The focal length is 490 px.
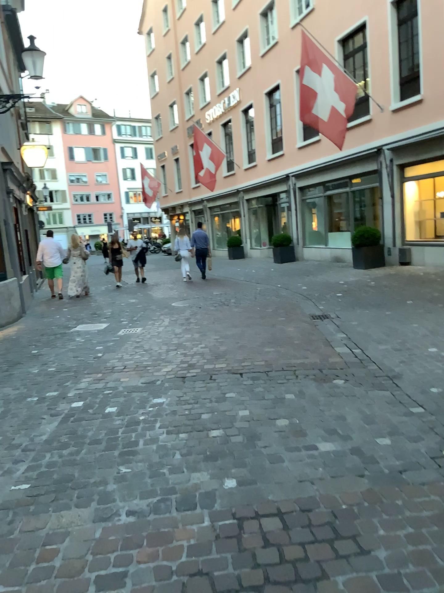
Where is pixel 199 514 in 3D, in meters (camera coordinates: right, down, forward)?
(-0.10, 1.05, 2.32)

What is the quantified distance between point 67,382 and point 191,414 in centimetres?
169

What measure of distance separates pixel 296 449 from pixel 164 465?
780 millimetres

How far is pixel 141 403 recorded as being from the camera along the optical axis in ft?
12.9

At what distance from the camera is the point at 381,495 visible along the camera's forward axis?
7.77 ft

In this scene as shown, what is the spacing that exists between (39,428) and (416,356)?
333 cm

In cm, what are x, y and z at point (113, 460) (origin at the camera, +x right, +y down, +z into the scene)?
(-64, 102, 294)

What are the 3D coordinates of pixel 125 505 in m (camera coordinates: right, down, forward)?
(-0.48, 1.07, 2.45)

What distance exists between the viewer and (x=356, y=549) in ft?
6.52

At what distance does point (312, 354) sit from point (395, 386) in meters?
1.21

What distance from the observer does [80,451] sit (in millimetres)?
3121

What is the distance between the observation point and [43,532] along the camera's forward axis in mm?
2285

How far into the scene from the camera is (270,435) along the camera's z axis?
314 centimetres

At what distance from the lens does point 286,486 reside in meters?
2.51

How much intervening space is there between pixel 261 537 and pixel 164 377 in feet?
8.52

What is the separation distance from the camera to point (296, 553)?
1985mm

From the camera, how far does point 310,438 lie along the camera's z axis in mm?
3068
